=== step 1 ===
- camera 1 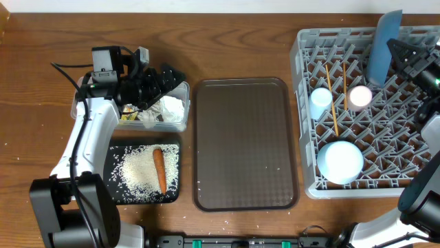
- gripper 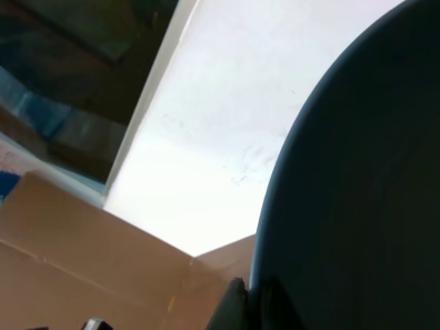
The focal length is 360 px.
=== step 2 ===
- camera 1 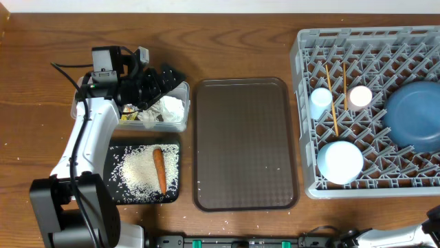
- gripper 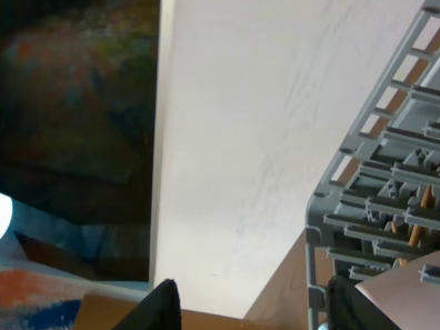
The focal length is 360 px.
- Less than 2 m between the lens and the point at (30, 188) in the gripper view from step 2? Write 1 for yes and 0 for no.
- 1
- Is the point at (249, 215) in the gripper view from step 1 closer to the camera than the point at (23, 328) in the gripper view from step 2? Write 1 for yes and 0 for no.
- 1
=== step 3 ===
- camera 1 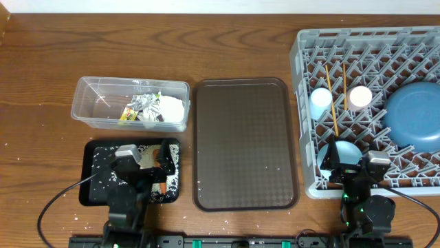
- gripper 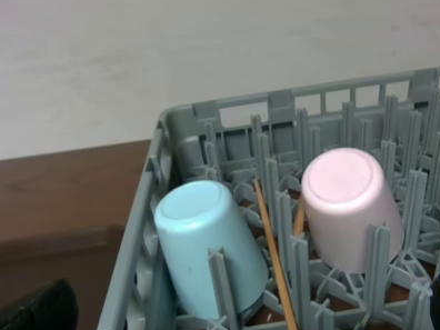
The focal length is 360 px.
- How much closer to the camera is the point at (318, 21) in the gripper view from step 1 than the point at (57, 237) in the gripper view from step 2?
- 0.843 m
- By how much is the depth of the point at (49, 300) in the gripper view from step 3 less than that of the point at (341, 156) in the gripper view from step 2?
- 0.369 m
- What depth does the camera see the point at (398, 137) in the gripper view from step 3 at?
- 0.446 m
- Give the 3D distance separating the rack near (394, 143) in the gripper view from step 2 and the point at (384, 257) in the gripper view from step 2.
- 0.144 m
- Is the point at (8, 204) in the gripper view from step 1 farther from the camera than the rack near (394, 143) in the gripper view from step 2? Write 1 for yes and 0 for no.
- 1
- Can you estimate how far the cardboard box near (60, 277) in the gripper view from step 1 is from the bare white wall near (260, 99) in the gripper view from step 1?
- 0.917 m
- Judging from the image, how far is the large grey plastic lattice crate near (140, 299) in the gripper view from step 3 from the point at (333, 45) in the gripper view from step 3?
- 0.495 m
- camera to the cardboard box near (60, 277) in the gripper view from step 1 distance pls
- 1.103 m
